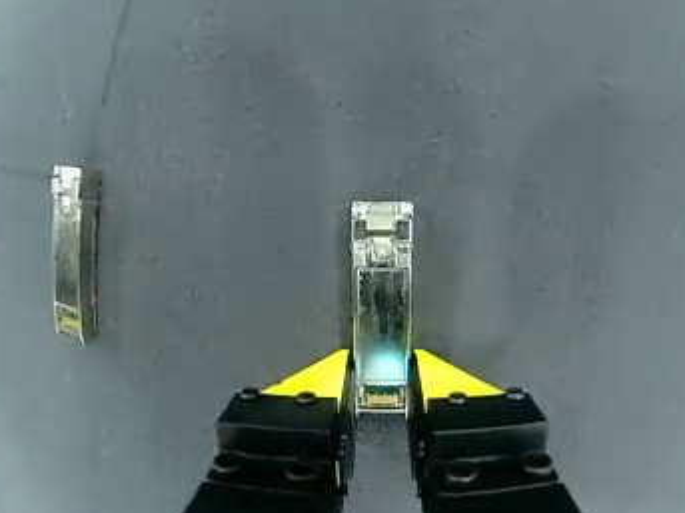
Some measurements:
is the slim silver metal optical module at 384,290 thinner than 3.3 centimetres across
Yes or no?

yes

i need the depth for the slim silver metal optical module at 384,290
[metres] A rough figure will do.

The depth is 0.10 metres.

